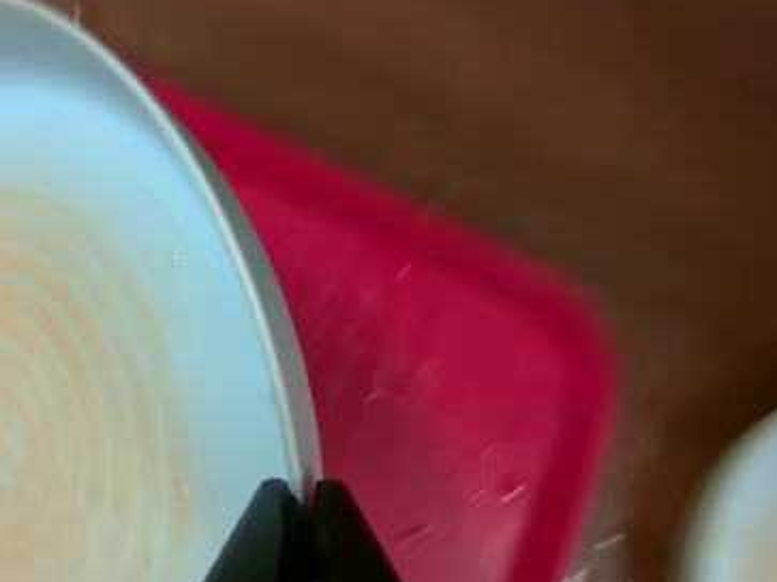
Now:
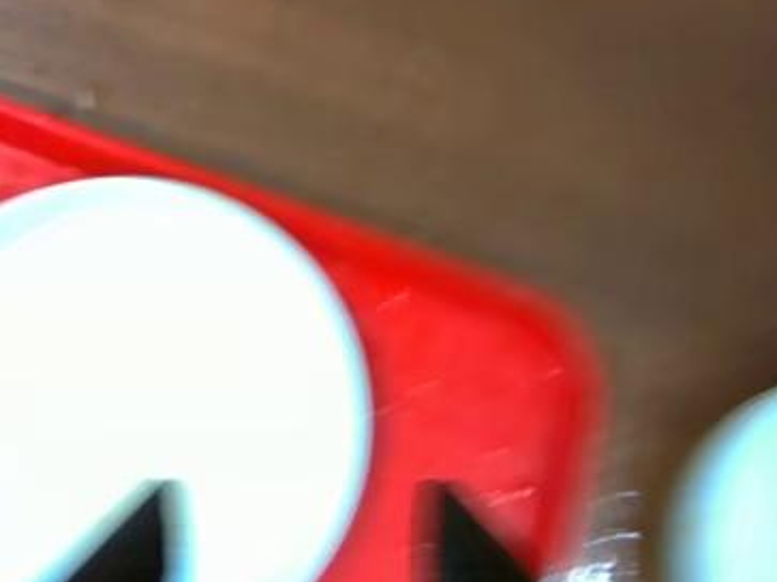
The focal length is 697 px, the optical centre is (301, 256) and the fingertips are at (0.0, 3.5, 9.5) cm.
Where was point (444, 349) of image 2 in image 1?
[454, 331]
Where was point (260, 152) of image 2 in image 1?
[267, 90]
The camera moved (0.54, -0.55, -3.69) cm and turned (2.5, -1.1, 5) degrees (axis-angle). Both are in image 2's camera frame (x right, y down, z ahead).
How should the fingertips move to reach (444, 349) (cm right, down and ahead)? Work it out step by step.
Match in image 1: (454, 331)
Lens distortion: small
Corrected for the turn = (454, 331) rotated by (-2.5, 1.1, -5) degrees = (476, 348)
Disparity in x = 476 - 444 = 32 px
Pixels from centre = 476 - 301 = 175 px
Depth = (focal length * move right - pixels from centre * move ahead) / disparity = (697 * 0.54 - 175 * (-3.69)) / 32 = (376.38 - (-645.75)) / 32 = 1022.13 / 32 = 31.9 cm
Right of the camera = (x - centre x) * depth / focal length = (444 - 301) * 31.9 / 697 = 6.5 cm
Down from the camera = (y - centre y) * depth / focal length = (349 - 256) * 31.9 / 697 = 4.3 cm
From the fingertips = (right, down, depth) - fingertips = (6.5, 4.3, 31.9) - (0.0, 3.5, 9.5) = (6.5, 0.8, 22.4) cm
Between the fingers? no
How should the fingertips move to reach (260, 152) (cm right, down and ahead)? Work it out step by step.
Match in image 1: (267, 90)
Lens distortion: small
Corrected for the turn = (267, 90) rotated by (-2.5, 1.1, -5) degrees = (268, 125)
Disparity in y = 125 - 152 = -27 px
Pixels from centre = 125 - 256 = -131 px
Depth = (focal length * move down - pixels from centre * move ahead) / disparity = (697 * (-0.55) - (-131) * (-3.69)) / (-27) = (-383.35 - 483.39) / (-27) = -866.74 / (-27) = 32.1 cm
Right of the camera = (x - centre x) * depth / focal length = (260 - 301) * 32.1 / 697 = -1.9 cm
Down from the camera = (y - centre y) * depth / focal length = (152 - 256) * 32.1 / 697 = -4.8 cm
From the fingertips = (right, down, depth) - fingertips = (-1.9, -4.8, 32.1) - (0.0, 3.5, 9.5) = (-1.9, -8.3, 22.6) cm
Between the fingers? no
